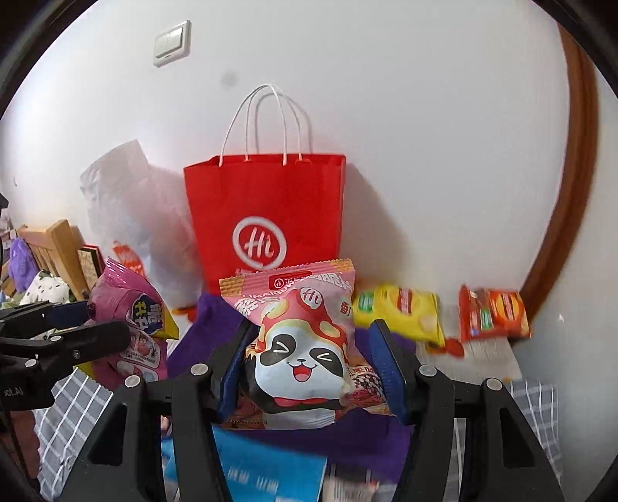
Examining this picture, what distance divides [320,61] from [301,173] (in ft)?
0.64

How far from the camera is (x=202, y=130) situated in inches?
13.45

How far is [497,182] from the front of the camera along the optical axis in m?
0.31

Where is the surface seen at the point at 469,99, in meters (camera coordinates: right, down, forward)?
(0.247, -0.258, 0.248)

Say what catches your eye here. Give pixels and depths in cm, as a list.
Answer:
- panda snack pack [304,347]: 8.2 cm

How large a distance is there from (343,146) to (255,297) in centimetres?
30.9

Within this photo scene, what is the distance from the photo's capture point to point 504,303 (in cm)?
37.4

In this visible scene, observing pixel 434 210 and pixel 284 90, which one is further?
pixel 434 210

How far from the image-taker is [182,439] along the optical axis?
0.139 ft

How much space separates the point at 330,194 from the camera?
0.27 meters

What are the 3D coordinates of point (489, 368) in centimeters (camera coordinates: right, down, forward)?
(30.9, 18.8, 30.4)

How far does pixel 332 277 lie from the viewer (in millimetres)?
116

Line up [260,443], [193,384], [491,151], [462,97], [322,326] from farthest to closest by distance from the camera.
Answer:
[491,151]
[462,97]
[260,443]
[322,326]
[193,384]

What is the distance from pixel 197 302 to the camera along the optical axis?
42.9 cm

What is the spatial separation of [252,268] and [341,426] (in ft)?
0.86

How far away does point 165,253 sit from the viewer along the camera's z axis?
1.159ft

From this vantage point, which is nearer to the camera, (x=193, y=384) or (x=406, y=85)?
(x=193, y=384)

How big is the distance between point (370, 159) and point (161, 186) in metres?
0.36
